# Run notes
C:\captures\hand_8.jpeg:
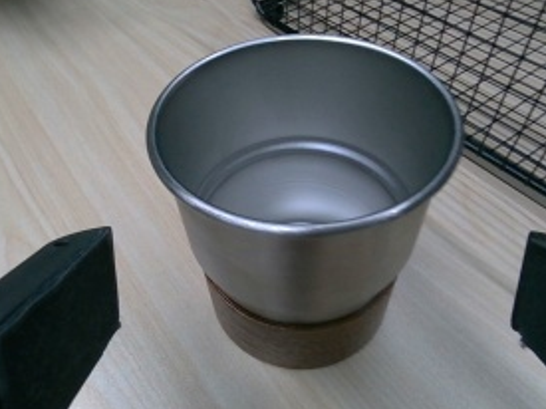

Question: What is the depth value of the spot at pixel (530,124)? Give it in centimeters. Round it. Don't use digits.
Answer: twenty-three centimetres

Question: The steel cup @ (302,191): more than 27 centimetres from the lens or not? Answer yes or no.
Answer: no

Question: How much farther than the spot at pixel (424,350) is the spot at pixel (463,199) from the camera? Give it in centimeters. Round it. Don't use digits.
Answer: five centimetres

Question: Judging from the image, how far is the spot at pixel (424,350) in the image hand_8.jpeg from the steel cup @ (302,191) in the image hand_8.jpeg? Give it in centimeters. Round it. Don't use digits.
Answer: seven centimetres

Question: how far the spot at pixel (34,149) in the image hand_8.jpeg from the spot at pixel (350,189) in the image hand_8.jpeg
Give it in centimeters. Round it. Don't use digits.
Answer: eighteen centimetres

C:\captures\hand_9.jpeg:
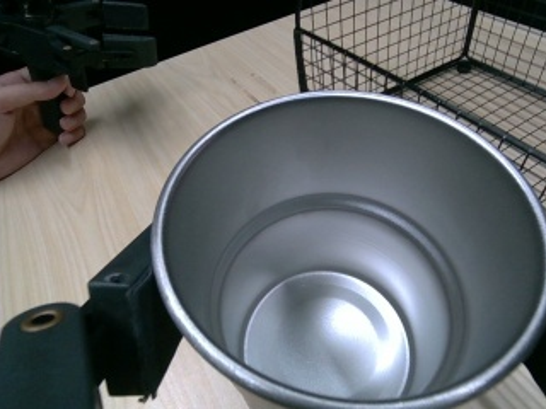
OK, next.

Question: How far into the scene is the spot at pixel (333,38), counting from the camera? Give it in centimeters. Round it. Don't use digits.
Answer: forty-eight centimetres

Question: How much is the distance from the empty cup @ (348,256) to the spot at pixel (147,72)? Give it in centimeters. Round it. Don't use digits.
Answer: forty-five centimetres

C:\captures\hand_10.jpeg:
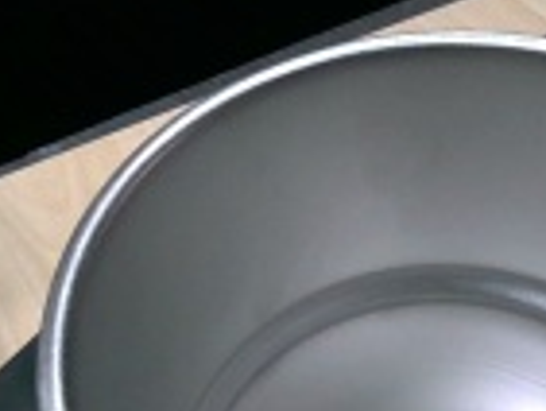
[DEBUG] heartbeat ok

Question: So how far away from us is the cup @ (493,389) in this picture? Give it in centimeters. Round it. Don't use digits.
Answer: eleven centimetres

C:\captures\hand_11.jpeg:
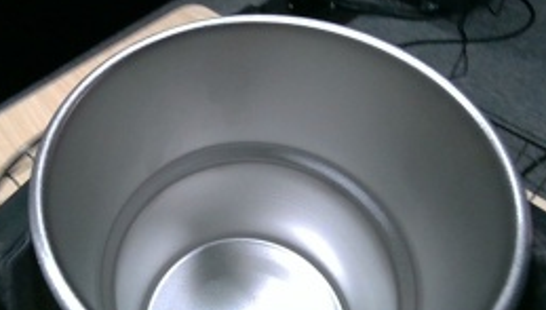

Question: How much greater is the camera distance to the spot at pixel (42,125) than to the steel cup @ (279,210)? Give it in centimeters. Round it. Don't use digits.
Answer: thirty-two centimetres

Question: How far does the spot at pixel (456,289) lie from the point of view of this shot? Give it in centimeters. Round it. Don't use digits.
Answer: eight centimetres

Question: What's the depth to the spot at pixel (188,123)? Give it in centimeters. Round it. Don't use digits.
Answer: ten centimetres

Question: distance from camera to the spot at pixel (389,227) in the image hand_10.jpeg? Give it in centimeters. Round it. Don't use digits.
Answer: ten centimetres

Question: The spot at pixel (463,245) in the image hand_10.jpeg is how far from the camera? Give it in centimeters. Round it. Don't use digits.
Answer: ten centimetres

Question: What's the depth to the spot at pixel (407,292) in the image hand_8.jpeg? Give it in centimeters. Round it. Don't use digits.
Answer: seventeen centimetres

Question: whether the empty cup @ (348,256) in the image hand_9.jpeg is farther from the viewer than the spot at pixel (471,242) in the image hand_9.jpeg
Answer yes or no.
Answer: yes

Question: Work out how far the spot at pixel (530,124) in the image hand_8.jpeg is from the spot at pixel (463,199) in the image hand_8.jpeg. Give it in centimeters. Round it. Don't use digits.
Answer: seven centimetres

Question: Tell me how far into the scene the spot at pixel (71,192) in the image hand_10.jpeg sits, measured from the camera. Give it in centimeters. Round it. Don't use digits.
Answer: forty-nine centimetres

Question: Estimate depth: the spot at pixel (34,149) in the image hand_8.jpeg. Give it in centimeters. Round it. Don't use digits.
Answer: twenty-three centimetres

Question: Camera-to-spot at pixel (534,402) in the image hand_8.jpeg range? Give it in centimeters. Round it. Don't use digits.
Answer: fourteen centimetres

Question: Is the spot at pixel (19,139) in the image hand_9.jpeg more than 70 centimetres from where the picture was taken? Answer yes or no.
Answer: no

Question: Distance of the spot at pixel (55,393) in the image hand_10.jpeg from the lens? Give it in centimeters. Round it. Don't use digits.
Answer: six centimetres

